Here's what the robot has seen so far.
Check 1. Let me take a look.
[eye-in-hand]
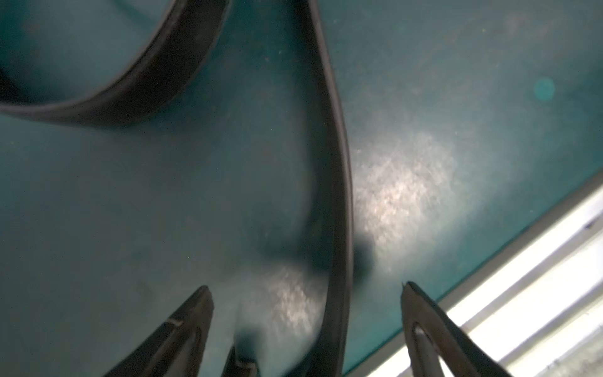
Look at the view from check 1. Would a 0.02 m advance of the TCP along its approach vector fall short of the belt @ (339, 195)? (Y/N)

Y.

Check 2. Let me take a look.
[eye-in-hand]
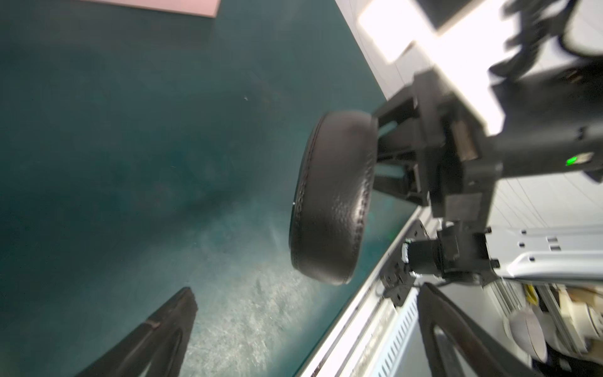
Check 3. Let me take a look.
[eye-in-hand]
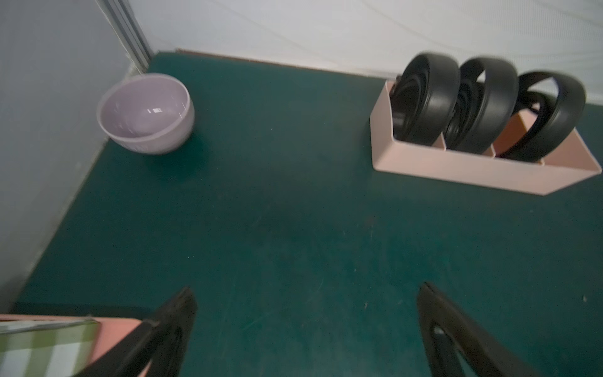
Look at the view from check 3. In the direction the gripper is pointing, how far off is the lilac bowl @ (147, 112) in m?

Roughly 0.289 m.

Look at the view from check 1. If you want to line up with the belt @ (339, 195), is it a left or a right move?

Looks like right.

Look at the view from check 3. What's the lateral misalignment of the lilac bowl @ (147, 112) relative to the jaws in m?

0.244 m to the left to line up with the lilac bowl @ (147, 112).

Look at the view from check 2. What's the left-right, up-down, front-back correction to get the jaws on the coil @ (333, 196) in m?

About 0.017 m to the right, 0.034 m up and 0.032 m forward.

